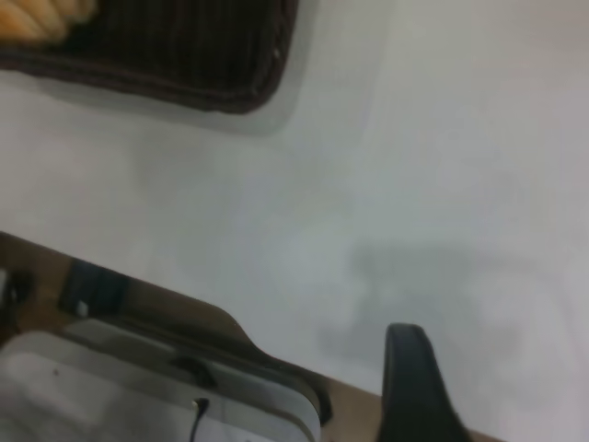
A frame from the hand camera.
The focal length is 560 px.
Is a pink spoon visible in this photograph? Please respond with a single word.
No
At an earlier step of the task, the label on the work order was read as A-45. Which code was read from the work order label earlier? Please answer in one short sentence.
The code read from the work order label was A-45.
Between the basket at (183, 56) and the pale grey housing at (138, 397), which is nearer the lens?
basket
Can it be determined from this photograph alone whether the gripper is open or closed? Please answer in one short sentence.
No, the view does not show enough of the gripper to determine whether it is open or closed.
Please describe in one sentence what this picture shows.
The picture shows a whitish surface with part of a dark basket holding yellowish items at the upper left, a pale grey housing at the lower left and a dark, finger-like part at the bottom edge.
